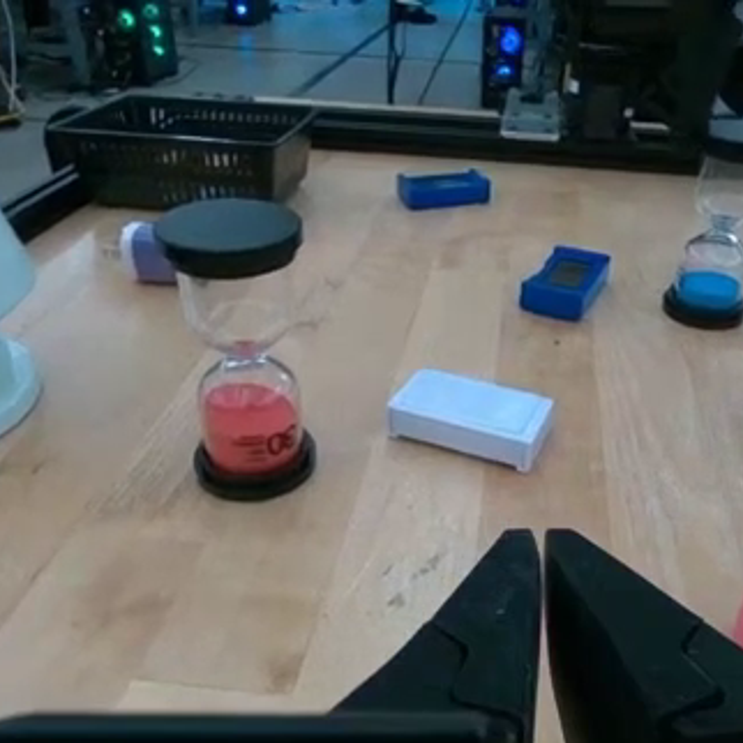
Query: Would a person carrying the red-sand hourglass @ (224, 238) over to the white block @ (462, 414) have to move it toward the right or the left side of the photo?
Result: right
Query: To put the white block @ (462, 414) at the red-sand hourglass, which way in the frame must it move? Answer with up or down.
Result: up
